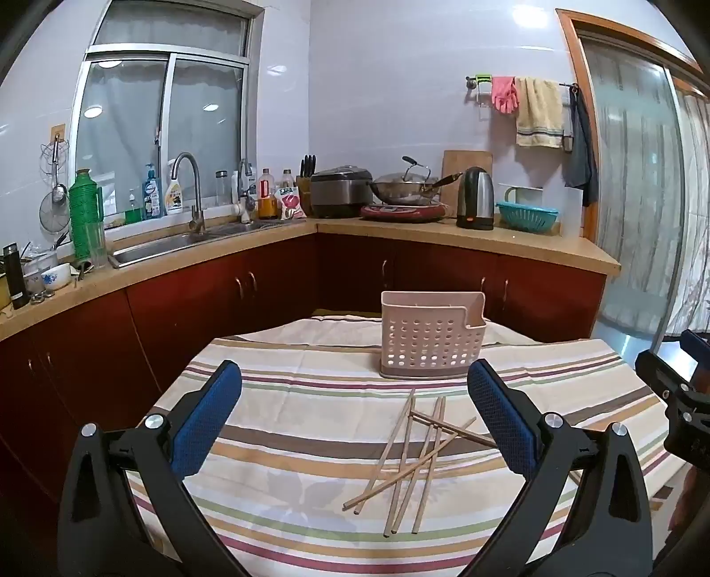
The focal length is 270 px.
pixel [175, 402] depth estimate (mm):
383
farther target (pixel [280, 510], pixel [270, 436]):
pixel [270, 436]
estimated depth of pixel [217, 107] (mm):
1247
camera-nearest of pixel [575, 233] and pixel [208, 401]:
pixel [208, 401]
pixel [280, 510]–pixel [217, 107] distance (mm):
1852
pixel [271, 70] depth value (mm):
1282
